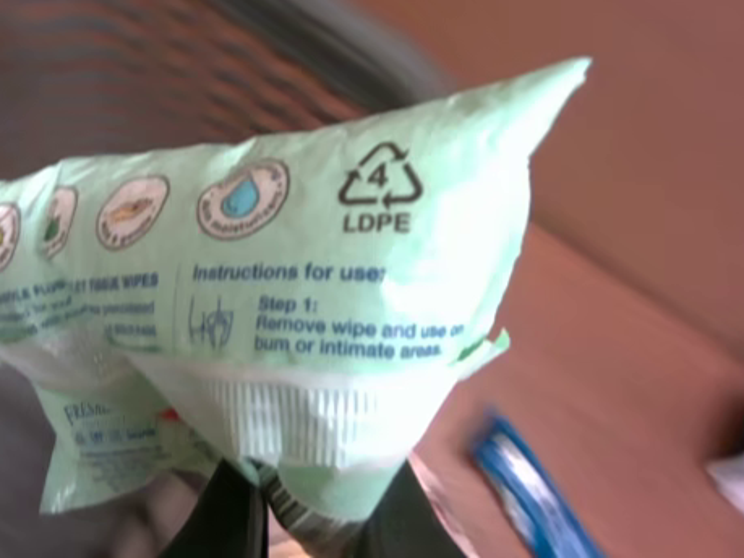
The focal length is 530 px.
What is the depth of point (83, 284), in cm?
8.1
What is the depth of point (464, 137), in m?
0.063
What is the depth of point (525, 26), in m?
0.446
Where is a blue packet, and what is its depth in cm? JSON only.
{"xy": [548, 526], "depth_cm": 45.3}
